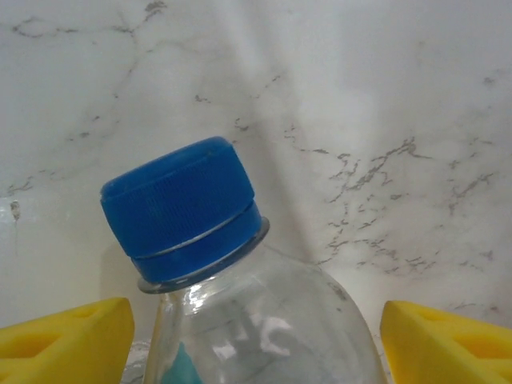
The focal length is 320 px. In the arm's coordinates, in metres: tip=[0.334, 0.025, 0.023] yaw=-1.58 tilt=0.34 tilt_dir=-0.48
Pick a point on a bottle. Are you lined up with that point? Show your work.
Bottle: pixel (212, 262)
Spot straight below the gripper: (251, 296)
Offset right in the picture ≈ -0.013 m
Offset up in the picture ≈ 0.023 m
Picture right, in the arm's axes = (cos(yaw), sin(yaw)) = (cos(-1.58), sin(-1.58)) = (-0.009, -1.000)
Picture up, in the arm's axes = (-sin(yaw), cos(yaw)) = (1.000, -0.009)
Move = offset right · picture right + offset up · picture up = -0.013 · (-0.009, -1.000) + 0.023 · (1.000, -0.009) = (0.023, 0.013) m
Goal = tip + move = (0.334, 0.025) + (0.023, 0.013) = (0.357, 0.038) m
Length of the move = √(0.023² + 0.013²) = 0.026 m
Lined up (within 0.02 m)? 0.026 ≥ 0.02, so no
